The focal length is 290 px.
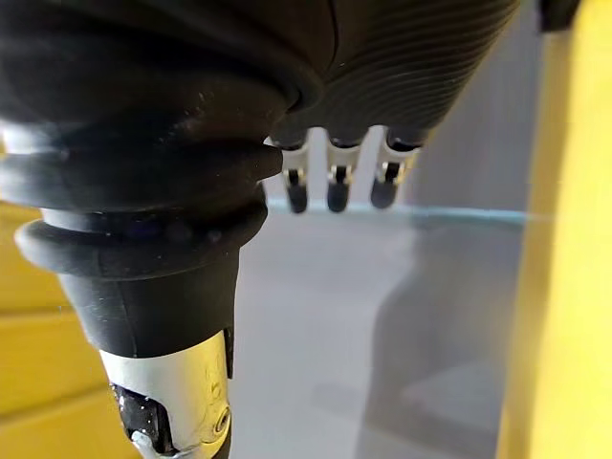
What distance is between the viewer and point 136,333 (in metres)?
0.071

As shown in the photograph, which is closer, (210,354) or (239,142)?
(239,142)

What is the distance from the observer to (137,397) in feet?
0.262

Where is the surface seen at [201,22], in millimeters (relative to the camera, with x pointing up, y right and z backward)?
(31, -14, -41)

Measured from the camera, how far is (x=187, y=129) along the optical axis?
0.051m

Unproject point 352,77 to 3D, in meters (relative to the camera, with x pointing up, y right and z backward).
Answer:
(0.039, 0.013, -0.070)

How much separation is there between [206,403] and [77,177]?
7.3 centimetres

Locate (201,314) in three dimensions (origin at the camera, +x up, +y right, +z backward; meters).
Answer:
(-0.020, -0.026, -0.077)

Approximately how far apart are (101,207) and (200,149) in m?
0.020

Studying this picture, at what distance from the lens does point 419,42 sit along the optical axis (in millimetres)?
61

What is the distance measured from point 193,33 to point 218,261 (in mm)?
45

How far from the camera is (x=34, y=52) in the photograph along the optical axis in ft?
0.123

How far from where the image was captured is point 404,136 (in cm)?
10.4

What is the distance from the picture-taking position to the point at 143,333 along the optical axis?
2.83 inches

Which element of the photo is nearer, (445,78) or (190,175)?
(190,175)

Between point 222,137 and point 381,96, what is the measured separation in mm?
45

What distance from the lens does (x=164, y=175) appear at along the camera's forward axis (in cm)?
5.0

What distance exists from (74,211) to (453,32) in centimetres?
8.2

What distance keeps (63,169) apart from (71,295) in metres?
0.035

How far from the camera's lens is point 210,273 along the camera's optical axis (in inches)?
2.84
